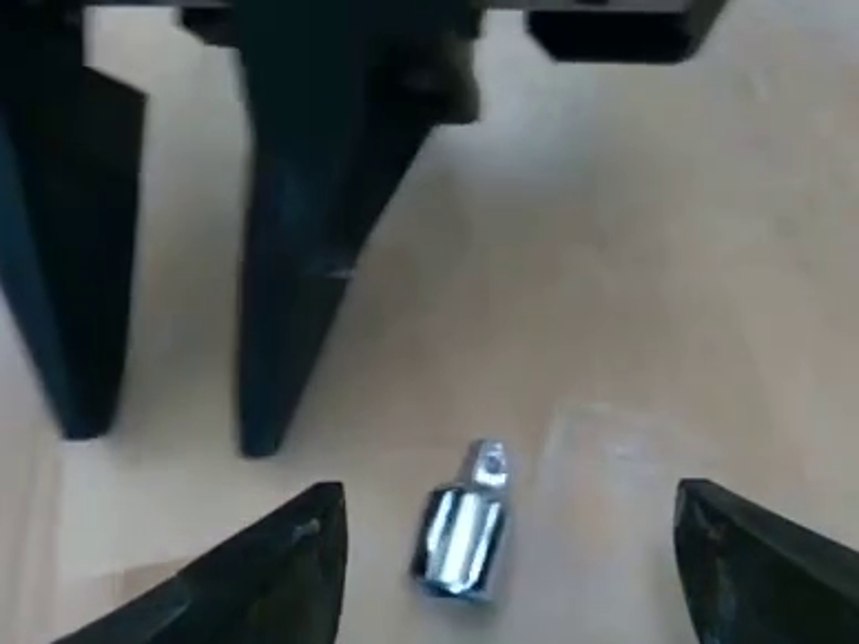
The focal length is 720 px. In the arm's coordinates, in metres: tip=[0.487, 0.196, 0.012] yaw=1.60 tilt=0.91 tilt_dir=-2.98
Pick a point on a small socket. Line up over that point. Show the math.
Small socket: pixel (463, 541)
Going straight down, the gripper lands at: (524, 546)
Offset right in the image: about -0.010 m
Offset up in the image: about 0.000 m
Image right, in the arm's axes = (cos(yaw), sin(yaw)) = (cos(1.60), sin(1.60)) = (-0.029, 1.000)
Image up, in the arm's axes = (-sin(yaw), cos(yaw)) = (-1.000, -0.029)
Move = offset right * image right + offset up * image up = -0.010 * (-0.029, 1.000) + 0.000 * (-1.000, -0.029) = (0.000, -0.010) m
New position = tip + move = (0.487, 0.196) + (0.000, -0.010) = (0.487, 0.186) m
Length of the move = sqrt(0.000^2 + (-0.010)^2) = 0.010 m
Lined up to begin with (within 0.02 m)? 0.010 < 0.02, so yes
